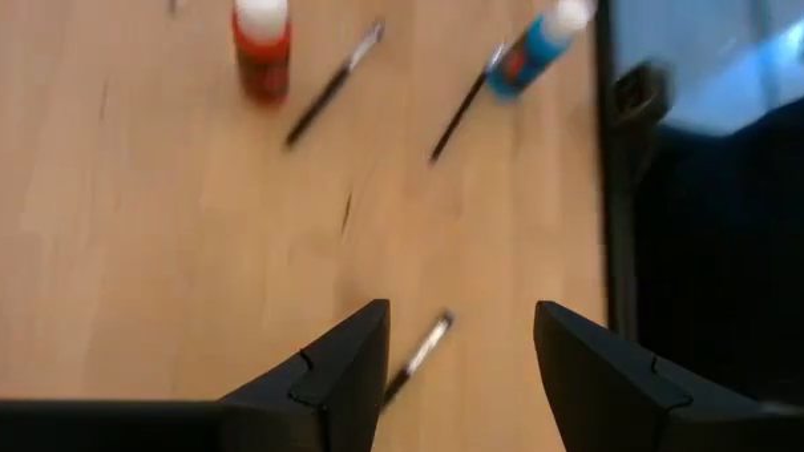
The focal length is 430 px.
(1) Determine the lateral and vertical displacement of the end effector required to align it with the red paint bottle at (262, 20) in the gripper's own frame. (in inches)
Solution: left: 3.7; up: 3.5
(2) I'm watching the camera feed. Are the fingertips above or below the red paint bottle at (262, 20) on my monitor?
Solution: below
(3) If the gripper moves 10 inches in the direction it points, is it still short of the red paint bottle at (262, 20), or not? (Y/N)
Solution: N
